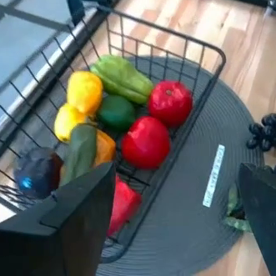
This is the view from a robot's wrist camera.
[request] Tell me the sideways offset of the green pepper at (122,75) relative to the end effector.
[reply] 6.3 centimetres left
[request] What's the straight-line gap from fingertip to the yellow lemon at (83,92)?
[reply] about 28.4 centimetres
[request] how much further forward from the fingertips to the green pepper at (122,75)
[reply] about 30.8 centimetres
